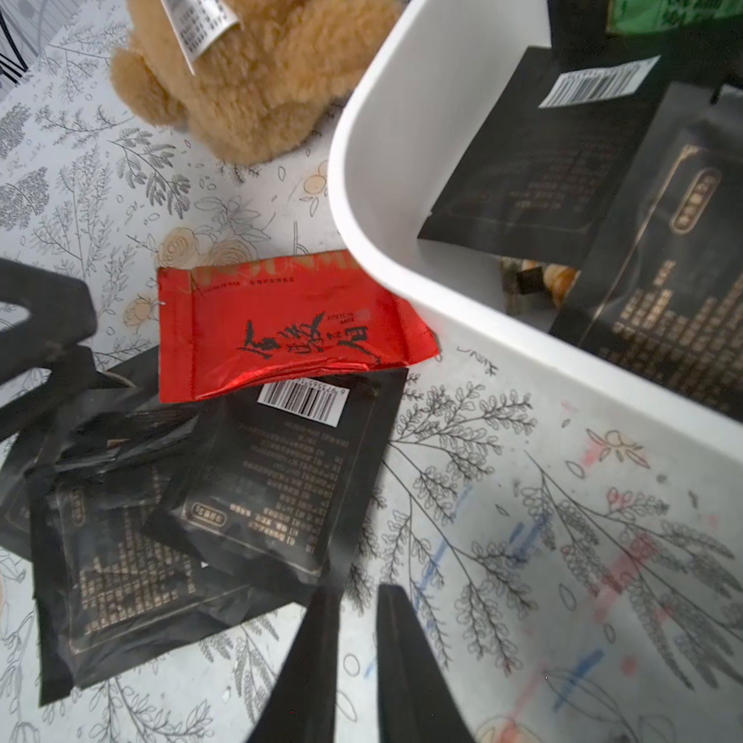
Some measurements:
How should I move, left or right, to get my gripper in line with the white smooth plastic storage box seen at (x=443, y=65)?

right

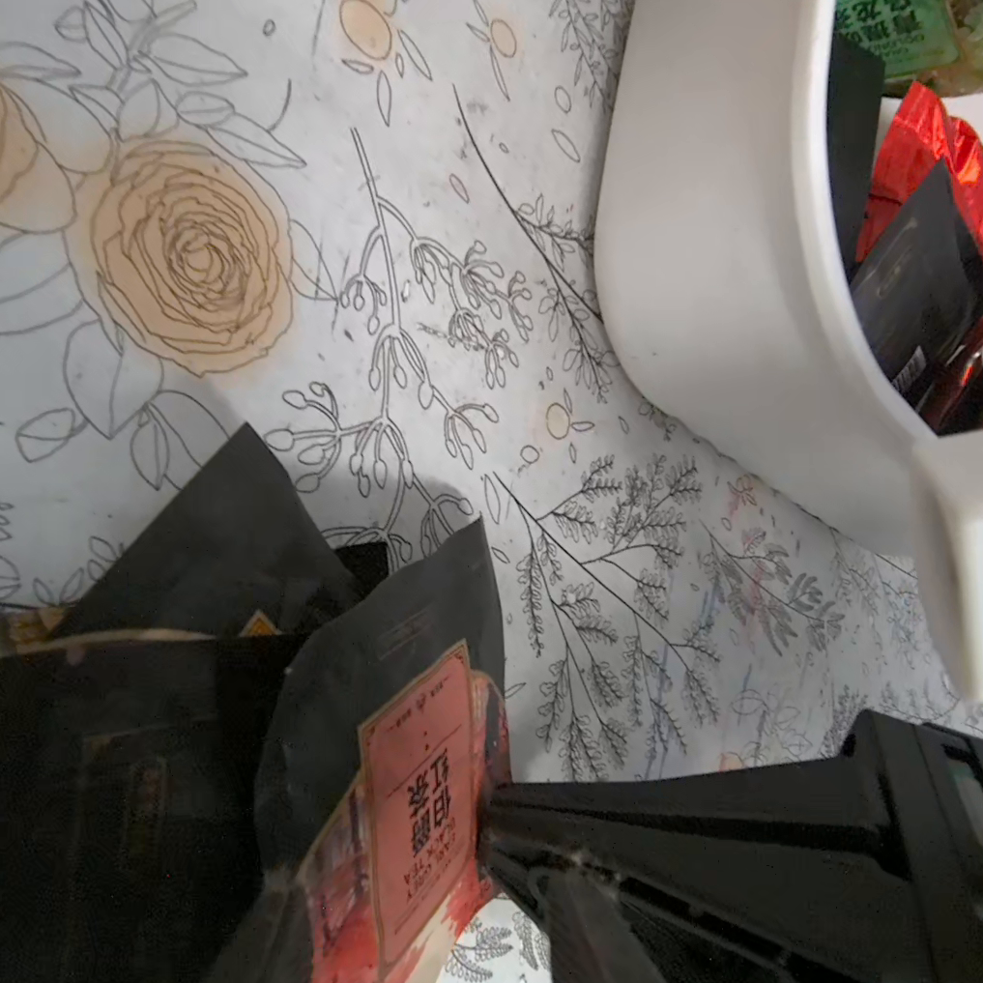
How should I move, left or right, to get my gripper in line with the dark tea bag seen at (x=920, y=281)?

right

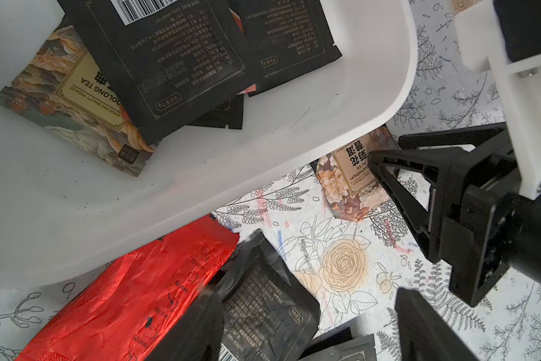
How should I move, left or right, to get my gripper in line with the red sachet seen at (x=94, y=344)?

left

